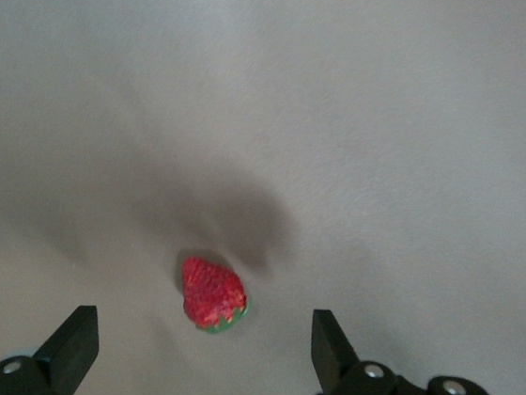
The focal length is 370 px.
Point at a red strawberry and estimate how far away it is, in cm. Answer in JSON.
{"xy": [213, 292], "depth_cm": 17.3}
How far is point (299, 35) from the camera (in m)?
0.168
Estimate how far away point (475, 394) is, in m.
0.094
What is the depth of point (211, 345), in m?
0.202
